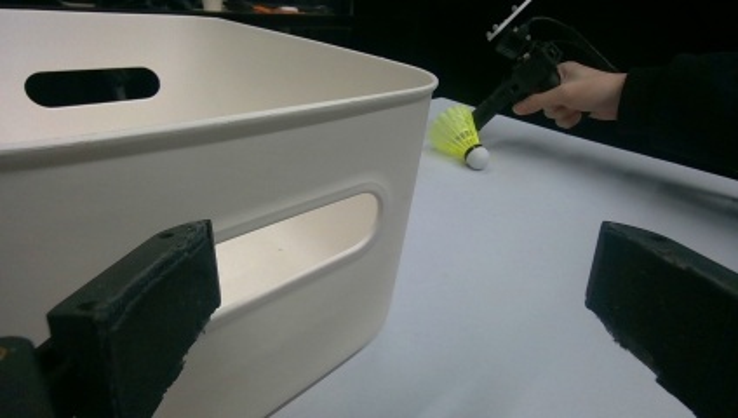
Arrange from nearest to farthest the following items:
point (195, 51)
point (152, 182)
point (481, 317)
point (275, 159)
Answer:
1. point (152, 182)
2. point (275, 159)
3. point (481, 317)
4. point (195, 51)

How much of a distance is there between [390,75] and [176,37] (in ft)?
0.693

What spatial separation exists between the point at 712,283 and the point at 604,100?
462 millimetres

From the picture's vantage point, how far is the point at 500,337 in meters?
0.234

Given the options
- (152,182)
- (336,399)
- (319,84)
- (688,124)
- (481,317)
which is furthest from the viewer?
(688,124)

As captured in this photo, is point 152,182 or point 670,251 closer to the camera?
point 670,251

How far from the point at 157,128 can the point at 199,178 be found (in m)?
0.016

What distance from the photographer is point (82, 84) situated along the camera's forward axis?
535mm

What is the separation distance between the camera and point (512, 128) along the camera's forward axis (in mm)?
598

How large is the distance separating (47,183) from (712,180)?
25.72 inches

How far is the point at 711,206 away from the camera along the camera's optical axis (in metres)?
0.418

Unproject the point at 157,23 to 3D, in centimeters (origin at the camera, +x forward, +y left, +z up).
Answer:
(28.9, 16.3, 14.3)

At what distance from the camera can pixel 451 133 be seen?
1.530ft

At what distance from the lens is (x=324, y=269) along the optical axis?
152mm

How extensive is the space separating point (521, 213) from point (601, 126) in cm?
36.4

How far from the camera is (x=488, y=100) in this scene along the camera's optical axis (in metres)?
0.503

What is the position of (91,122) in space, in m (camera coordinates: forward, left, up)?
(0.281, 0.208, 0.065)

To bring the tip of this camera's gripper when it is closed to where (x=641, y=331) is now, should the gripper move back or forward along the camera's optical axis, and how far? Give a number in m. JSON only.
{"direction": "back", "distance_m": 0.037}

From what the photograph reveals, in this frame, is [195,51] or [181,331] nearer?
[181,331]

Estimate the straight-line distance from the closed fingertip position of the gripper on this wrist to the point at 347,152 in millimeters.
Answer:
40

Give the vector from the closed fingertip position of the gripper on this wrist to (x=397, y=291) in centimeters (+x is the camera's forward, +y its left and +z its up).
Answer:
(14.7, -1.0, -4.9)

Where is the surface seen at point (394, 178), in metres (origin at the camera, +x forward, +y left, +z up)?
(0.162, -0.011, 0.013)

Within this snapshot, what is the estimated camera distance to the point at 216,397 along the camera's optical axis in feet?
0.462

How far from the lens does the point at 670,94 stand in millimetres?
396

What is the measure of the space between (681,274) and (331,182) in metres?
0.100

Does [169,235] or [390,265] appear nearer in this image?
[169,235]

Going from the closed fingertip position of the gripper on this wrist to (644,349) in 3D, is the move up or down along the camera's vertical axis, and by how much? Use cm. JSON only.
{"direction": "down", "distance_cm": 2.1}
